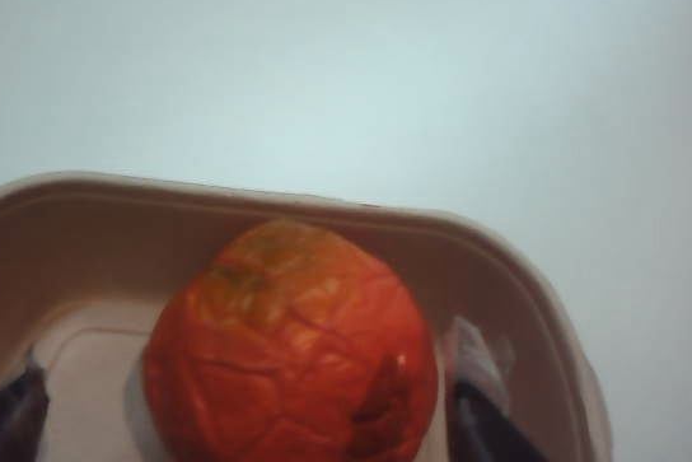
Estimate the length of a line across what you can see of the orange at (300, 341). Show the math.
True size ≈ 7.0 cm
Edges: (150, 341), (431, 341)
Apparent size = 431 − 150 = 281 px
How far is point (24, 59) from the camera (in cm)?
26.7
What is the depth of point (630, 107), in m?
0.302
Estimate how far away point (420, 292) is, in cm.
20.4
